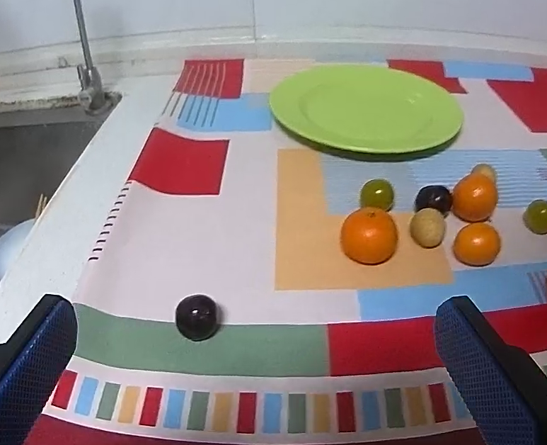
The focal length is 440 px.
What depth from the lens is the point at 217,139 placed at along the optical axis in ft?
1.46

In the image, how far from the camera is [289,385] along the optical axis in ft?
0.77

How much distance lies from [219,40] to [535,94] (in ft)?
1.53

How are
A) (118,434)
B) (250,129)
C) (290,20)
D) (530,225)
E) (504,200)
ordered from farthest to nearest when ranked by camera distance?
(290,20) > (250,129) > (504,200) > (530,225) > (118,434)

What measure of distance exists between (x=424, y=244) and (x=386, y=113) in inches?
8.48

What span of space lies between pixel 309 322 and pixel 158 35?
494 mm

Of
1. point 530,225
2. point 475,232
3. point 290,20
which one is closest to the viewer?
point 475,232

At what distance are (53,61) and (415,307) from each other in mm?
620

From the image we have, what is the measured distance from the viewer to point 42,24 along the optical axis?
557 millimetres

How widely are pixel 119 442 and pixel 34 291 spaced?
142mm

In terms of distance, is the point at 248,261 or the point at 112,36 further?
the point at 112,36

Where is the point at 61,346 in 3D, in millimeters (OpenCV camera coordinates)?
(-51, 31, 94)

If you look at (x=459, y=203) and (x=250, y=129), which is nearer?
(x=459, y=203)

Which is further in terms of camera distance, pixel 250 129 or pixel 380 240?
pixel 250 129

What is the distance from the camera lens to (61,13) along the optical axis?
54.9 centimetres

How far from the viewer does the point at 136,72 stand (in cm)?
59.8

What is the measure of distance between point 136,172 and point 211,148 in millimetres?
88

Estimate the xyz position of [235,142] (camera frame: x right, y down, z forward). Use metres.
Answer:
(-0.039, -0.082, 0.439)

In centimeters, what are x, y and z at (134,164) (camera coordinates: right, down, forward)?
(-13.6, -5.6, 40.8)

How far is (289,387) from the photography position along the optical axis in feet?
0.77

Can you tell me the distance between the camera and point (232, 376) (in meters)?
0.24

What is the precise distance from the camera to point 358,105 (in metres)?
0.49

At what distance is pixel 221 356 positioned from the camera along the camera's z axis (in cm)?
25.1
